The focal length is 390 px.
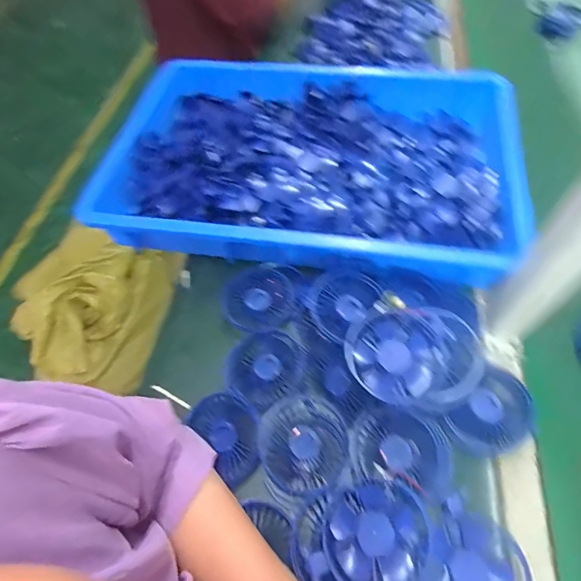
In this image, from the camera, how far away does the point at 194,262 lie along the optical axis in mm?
515

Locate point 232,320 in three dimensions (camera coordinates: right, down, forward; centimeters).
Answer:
(-8.0, 4.1, 52.9)

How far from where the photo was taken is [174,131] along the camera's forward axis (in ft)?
2.023

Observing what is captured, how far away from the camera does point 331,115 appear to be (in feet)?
2.058

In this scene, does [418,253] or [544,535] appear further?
[418,253]

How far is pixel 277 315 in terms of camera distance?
1.572ft

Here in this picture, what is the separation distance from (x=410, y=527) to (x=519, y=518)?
0.115 m

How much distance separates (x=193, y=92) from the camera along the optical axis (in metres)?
0.607

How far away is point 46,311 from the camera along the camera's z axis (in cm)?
101.7

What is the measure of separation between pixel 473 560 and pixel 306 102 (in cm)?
63.5

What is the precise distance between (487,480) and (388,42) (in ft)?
2.473

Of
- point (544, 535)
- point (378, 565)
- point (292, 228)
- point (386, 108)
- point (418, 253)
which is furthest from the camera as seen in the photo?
point (386, 108)

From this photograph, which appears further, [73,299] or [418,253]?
[73,299]

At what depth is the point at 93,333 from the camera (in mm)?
1074

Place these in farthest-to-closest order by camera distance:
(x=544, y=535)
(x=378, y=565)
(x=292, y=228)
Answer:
1. (x=292, y=228)
2. (x=544, y=535)
3. (x=378, y=565)

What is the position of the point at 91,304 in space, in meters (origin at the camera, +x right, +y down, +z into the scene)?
(-0.544, 0.038, 1.053)

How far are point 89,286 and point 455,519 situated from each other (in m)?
1.003

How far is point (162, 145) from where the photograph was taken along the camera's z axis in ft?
2.028

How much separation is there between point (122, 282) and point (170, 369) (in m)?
0.650

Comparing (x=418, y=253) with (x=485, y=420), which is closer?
(x=485, y=420)

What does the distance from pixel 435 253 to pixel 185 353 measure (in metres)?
0.350

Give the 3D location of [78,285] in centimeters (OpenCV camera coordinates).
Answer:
(-56.7, -1.3, 103.0)

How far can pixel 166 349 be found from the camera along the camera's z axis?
0.528 m
